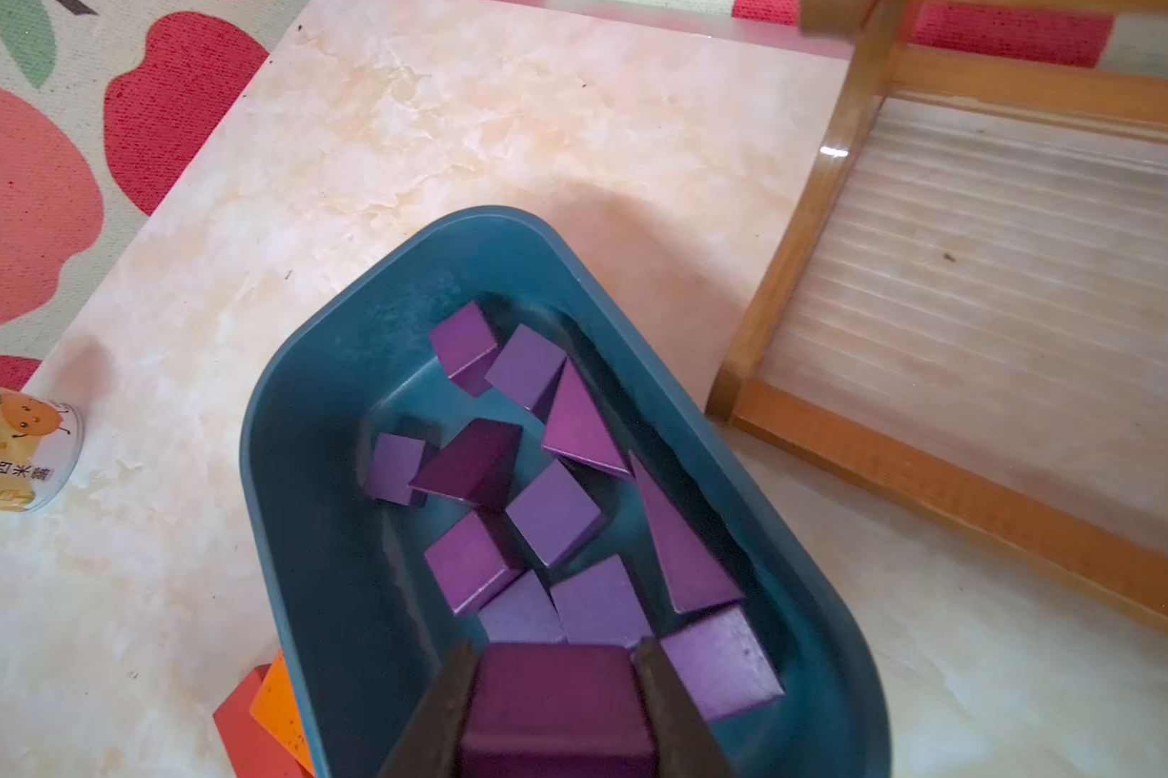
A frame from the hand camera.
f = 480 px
Q1. With the camera held level facing south, which way from centre lies the shallow teal plastic bin @ [354, 381], west or east?
A1. east

Q2. Does the left side of the frame lie nearer to the shallow teal plastic bin @ [354, 381] than the right side does?
A2. yes

